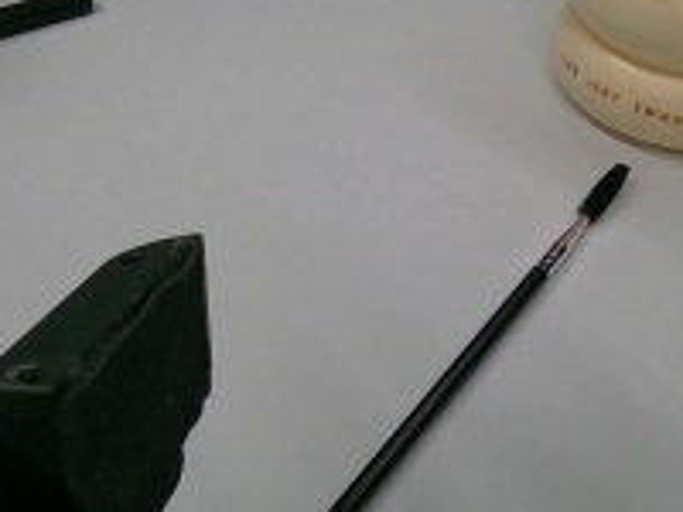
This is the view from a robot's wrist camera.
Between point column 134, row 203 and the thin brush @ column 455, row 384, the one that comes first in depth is the thin brush @ column 455, row 384.
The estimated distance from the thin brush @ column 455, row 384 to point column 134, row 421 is 5.3 in.
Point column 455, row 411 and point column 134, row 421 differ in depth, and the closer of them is point column 134, row 421.
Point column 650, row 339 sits 8.0 in from the camera.
